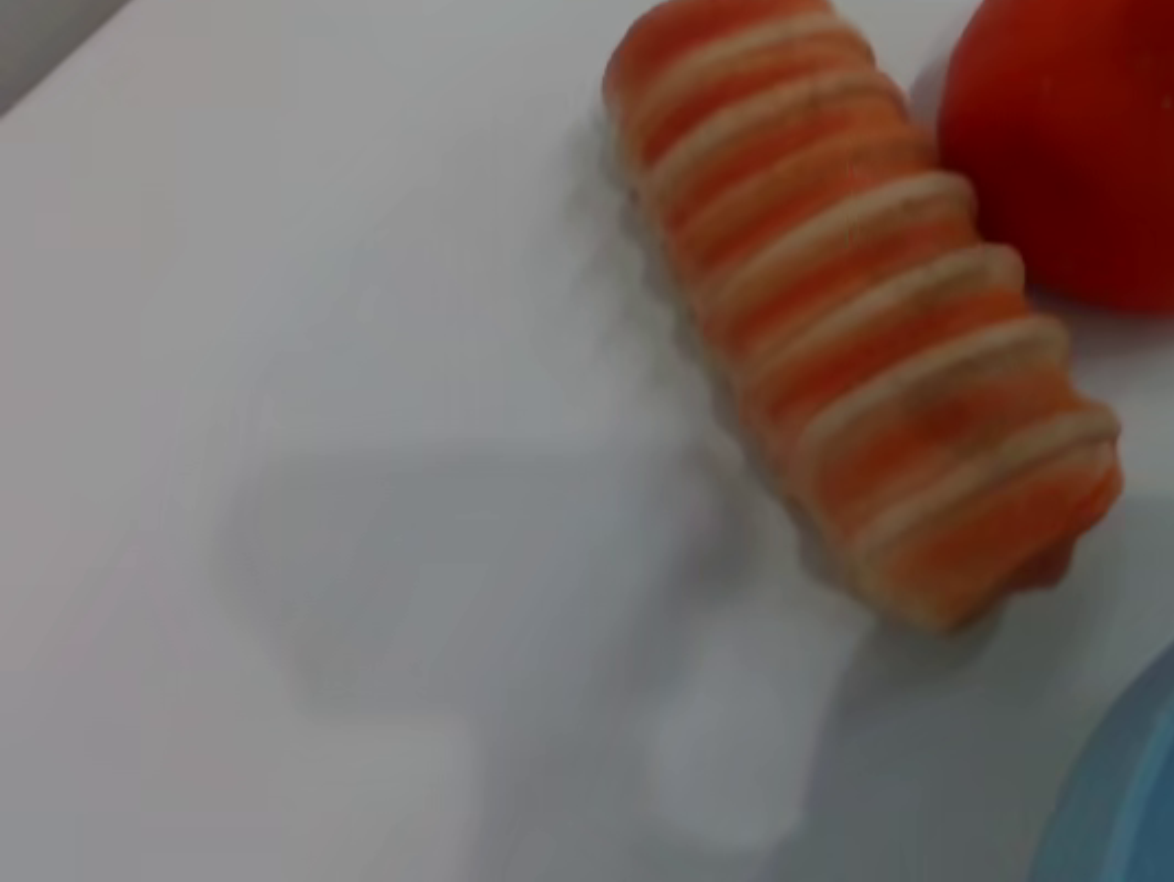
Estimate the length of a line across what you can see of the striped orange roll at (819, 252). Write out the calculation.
True size ~ 13.8 cm
Endpoints: (664, 3), (1028, 587)
Size in pixels = sqrt((1028 - 664)**2 + (587 - 3)**2) = 688 px
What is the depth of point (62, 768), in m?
0.251
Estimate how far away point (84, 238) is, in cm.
29.9
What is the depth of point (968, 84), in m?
0.280
